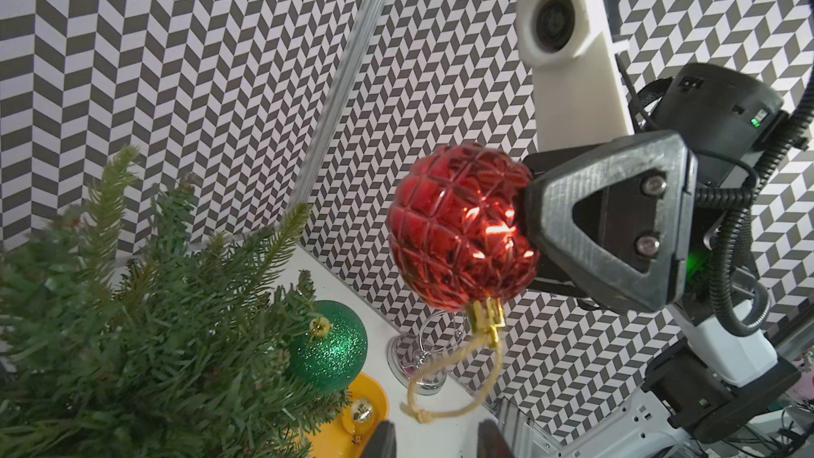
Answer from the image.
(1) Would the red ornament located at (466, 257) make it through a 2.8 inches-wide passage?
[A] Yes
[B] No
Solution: [A] Yes
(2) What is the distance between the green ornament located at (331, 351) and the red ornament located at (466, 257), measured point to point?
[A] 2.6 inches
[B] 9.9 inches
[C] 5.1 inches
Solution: [C] 5.1 inches
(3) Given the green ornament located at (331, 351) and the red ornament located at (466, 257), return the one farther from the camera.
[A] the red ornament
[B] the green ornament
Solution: [B] the green ornament
